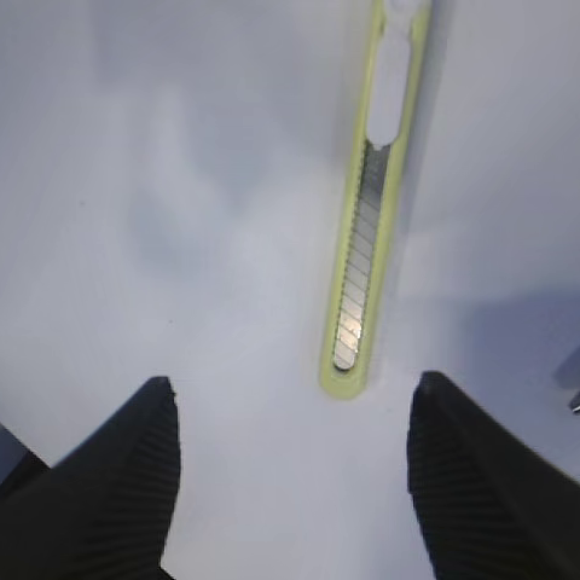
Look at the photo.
Find: distance between gripper tips and the slim yellow-and-white utility knife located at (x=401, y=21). (Unit: inches) Roughly is fine.
=> 4 inches
